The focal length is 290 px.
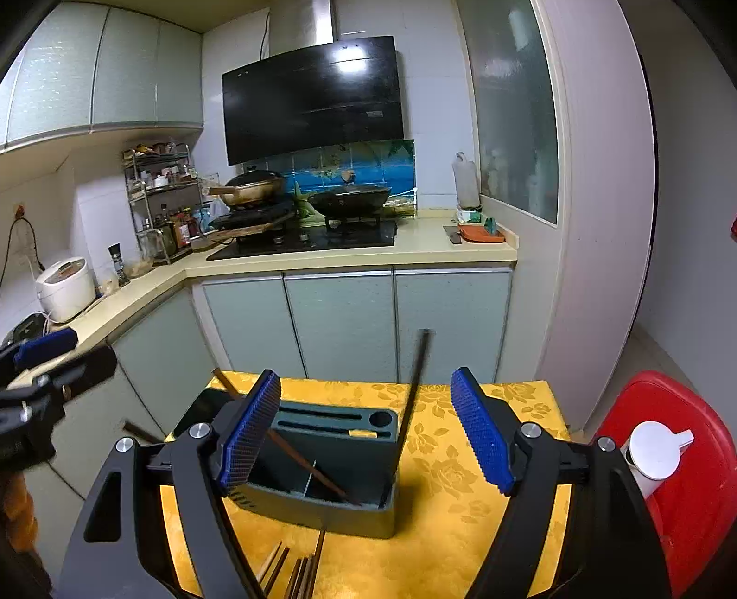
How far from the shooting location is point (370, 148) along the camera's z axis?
121.1 cm

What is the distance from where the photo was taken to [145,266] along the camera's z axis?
995 millimetres

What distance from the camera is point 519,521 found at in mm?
42

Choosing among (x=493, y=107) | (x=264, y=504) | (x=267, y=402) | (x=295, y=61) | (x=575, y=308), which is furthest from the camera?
(x=295, y=61)

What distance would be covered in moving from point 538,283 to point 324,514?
700 mm

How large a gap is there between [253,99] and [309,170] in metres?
0.474

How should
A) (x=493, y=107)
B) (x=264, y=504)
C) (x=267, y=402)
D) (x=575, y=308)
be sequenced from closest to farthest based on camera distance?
(x=267, y=402) < (x=264, y=504) < (x=575, y=308) < (x=493, y=107)

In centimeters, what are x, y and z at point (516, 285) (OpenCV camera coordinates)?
(46.7, -4.5, 81.4)

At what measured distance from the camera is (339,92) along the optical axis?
99.4cm

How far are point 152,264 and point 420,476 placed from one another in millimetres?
1380

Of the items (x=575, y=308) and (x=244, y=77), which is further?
(x=244, y=77)

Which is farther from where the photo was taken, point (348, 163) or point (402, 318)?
point (348, 163)

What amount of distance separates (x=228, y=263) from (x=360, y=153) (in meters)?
0.787

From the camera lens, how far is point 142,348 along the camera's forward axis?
731 mm

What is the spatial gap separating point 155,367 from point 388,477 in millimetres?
958

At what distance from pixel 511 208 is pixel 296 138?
0.938 m

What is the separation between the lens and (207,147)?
4.105 ft

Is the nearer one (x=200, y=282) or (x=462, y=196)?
(x=200, y=282)

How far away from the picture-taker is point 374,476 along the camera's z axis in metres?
0.233

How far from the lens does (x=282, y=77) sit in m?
0.963

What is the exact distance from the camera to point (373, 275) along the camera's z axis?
2.910ft

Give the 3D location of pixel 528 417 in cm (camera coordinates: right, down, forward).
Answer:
(25.6, 18.7, 37.6)

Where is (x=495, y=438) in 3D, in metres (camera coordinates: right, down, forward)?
(0.038, 0.041, 0.072)
